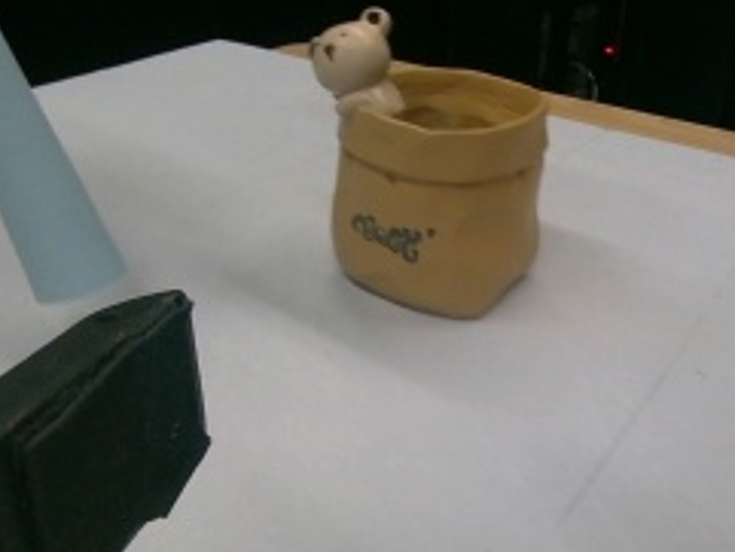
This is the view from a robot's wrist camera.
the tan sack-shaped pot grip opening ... 7.5 cm
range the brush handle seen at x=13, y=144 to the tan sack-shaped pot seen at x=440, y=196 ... 13.9 cm
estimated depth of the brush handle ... 21.2 cm
